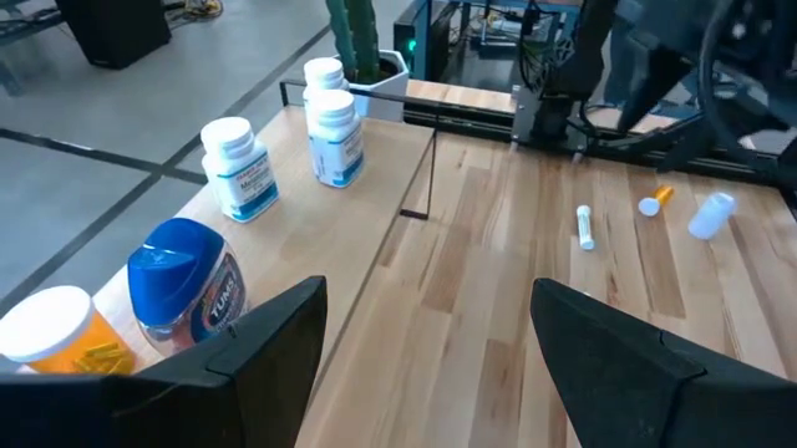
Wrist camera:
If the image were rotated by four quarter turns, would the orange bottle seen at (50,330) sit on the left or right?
left

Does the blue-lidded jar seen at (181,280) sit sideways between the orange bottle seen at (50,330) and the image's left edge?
no

